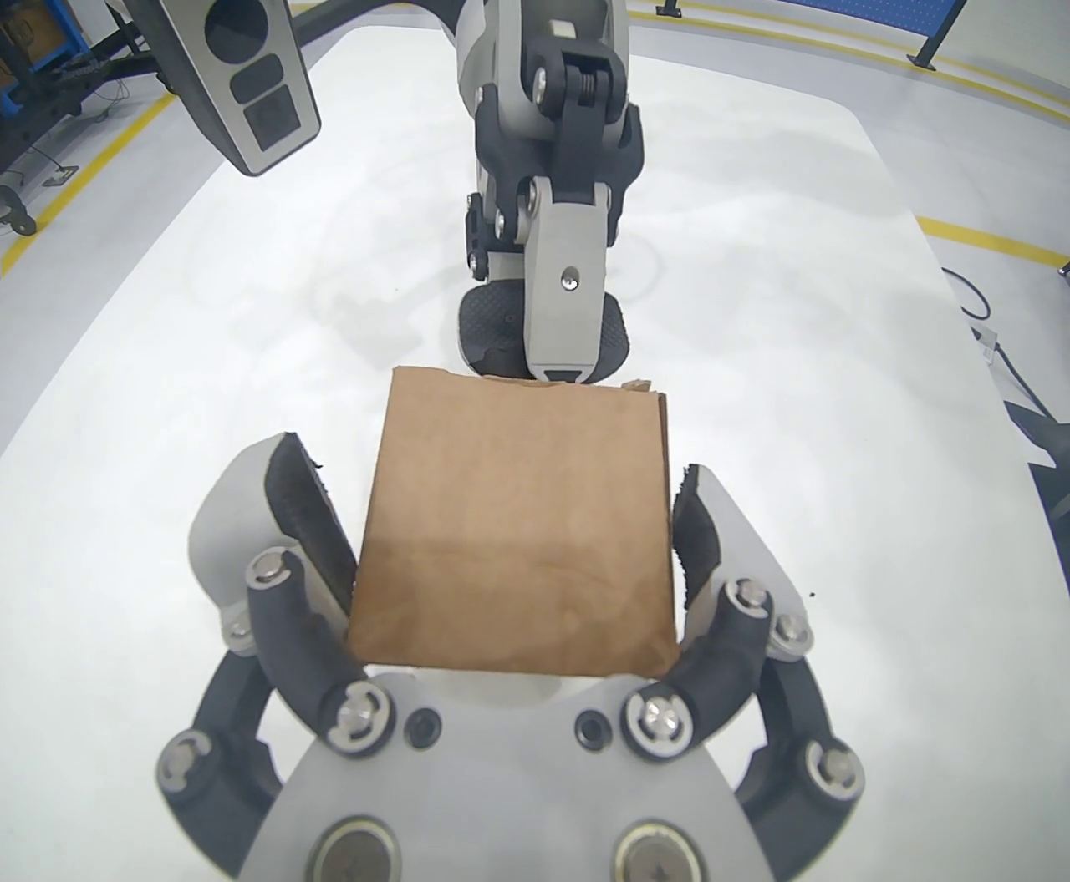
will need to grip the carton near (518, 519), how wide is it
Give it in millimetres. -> That'd be about 80 millimetres.
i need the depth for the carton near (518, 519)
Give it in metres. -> I'd say 0.104 metres.
